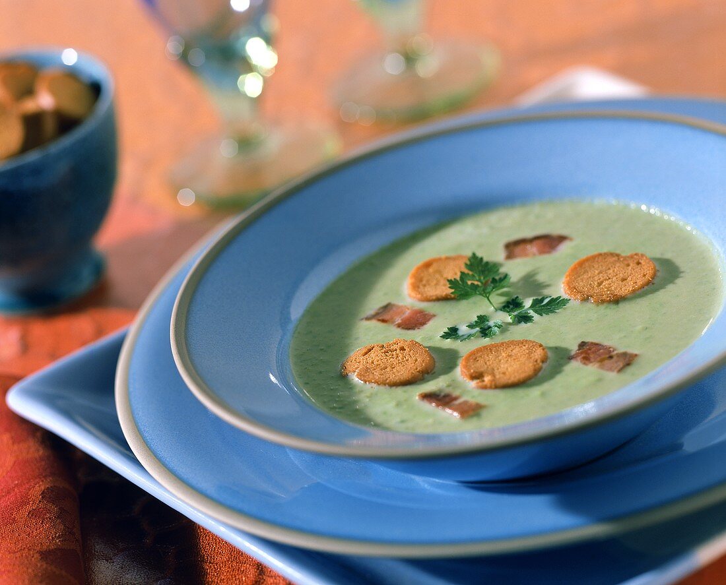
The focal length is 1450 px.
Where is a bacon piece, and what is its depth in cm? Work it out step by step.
Location: (602, 356)
Endpoints: (575, 351), (632, 361)
Apparent span = √((632 - 575)² + (361 - 351)²) = 58 px
Actual span ≈ 2.0 cm
Distance from the camera = focal length × actual span / apparent span = 1450 × 2.0 / 58 = 50.0 cm
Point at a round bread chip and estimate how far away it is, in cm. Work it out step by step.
Location: (608, 276)
Endpoints: (561, 284), (655, 268)
Apparent span = √((655 - 561)² + (284 - 268)²) = 95 px
Actual span ≈ 3.5 cm
Distance from the camera = focal length × actual span / apparent span = 1450 × 3.5 / 95 = 53.4 cm
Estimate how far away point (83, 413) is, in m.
0.563
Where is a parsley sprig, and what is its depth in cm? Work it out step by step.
Location: (486, 287)
Endpoints: (451, 290), (563, 308)
Apparent span = √((563 - 451)² + (308 - 290)²) = 113 px
Actual span ≈ 4.3 cm
Distance from the camera = focal length × actual span / apparent span = 1450 × 4.3 / 113 = 55.2 cm
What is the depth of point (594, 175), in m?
0.610
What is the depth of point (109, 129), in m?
0.728
